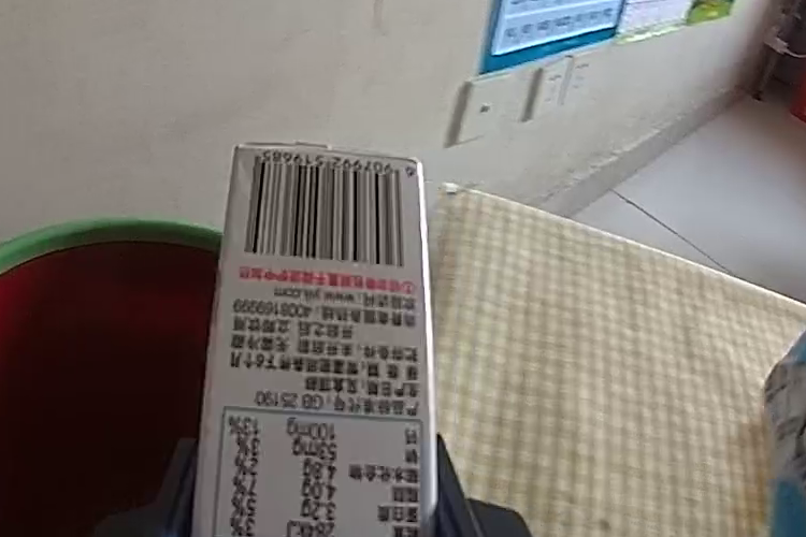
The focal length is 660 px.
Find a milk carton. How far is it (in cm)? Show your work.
Pixel: (318, 433)
Endpoints: (199, 456), (433, 460)
Size in the image = √((433 - 199)² + (460 - 456)²) = 234 px
True size ≈ 3.6 cm
Distance = focal length × true size / size in the image = 660 × 3.6 / 234 = 10.2 cm
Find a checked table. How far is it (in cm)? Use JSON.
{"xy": [587, 368], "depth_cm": 34.4}
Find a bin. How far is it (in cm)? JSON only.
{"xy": [17, 411], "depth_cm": 36.6}
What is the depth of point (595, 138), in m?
1.134
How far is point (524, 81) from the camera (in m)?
0.827
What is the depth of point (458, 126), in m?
0.787
